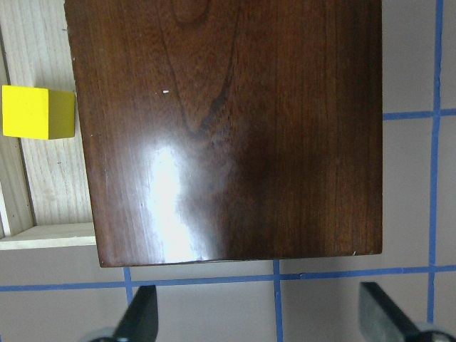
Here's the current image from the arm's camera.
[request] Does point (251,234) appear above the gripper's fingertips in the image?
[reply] Yes.
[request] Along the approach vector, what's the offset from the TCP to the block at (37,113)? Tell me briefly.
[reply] I'd say 17.8 cm.
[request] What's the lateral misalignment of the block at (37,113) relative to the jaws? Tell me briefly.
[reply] For the block at (37,113): 20.5 cm to the left.
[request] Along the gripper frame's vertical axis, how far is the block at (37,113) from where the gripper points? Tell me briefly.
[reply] The gripper should go 9.6 cm up.
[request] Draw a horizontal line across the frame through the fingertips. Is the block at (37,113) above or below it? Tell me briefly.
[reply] In the frame, the block at (37,113) is above the fingertips.
